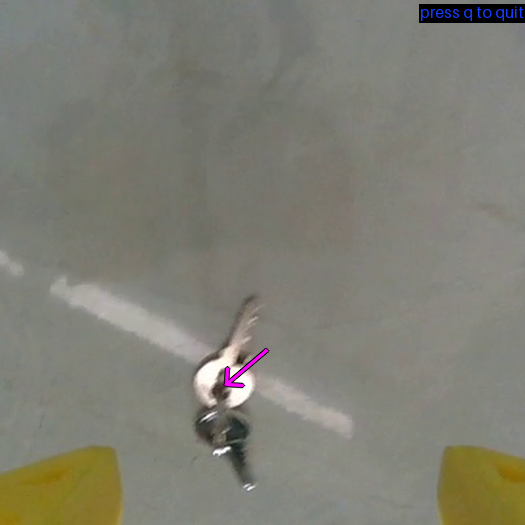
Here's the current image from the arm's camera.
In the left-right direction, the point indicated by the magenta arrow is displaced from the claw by 0.5 inches left.
